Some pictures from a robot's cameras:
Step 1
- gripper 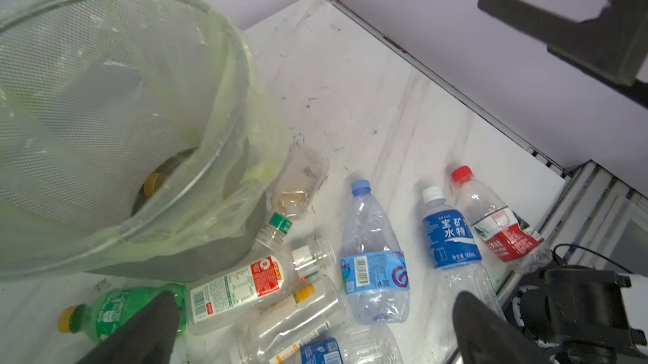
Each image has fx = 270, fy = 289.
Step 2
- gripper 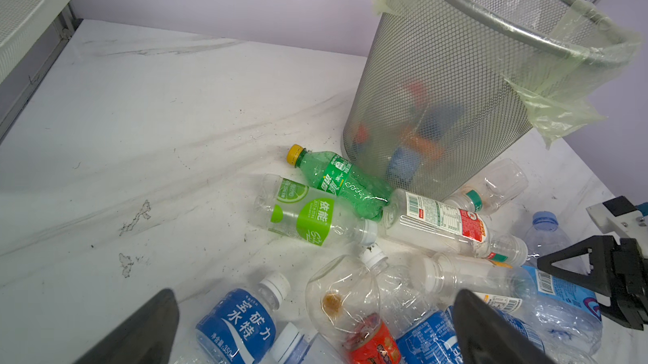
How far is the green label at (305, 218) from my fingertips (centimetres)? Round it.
about 24 centimeters
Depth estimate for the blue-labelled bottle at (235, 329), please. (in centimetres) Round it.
about 24 centimeters
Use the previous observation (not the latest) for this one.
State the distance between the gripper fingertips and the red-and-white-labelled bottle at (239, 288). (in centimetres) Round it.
about 30 centimeters
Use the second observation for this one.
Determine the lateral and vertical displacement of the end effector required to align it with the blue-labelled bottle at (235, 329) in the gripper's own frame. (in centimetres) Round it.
left: 7 centimeters; down: 15 centimeters
